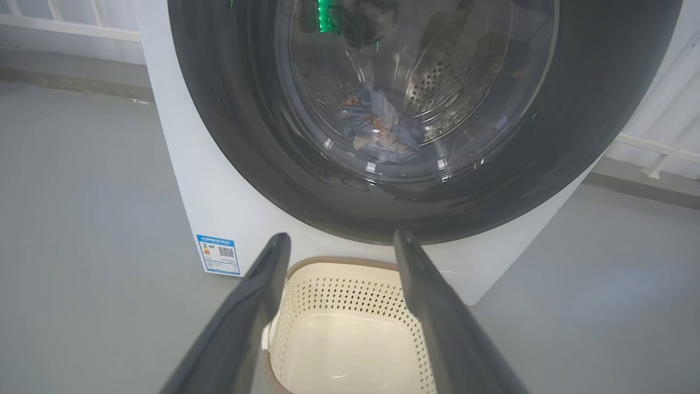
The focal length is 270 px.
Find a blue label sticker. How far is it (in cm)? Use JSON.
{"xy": [218, 254], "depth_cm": 48.2}
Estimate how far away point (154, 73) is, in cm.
29.7
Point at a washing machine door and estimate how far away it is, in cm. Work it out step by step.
Location: (230, 110)
Endpoints: (204, 122), (625, 122)
Size in pixels = 625 - 204 = 421 px
Real size ≈ 45.3 cm
Distance = focal length * real size / size in pixels = 270 * 45.3 / 421 = 29.1 cm
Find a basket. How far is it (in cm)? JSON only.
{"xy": [350, 290], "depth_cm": 49.1}
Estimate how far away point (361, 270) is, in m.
0.467
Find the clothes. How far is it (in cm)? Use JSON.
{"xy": [377, 128], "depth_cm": 39.8}
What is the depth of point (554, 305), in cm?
62.4
